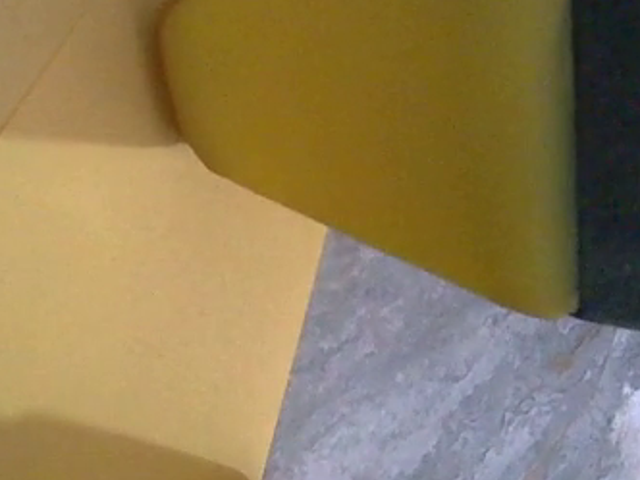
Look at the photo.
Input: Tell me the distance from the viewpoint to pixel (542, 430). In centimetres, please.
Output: 15 centimetres.
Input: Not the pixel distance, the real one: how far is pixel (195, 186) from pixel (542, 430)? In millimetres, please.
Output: 103 millimetres.
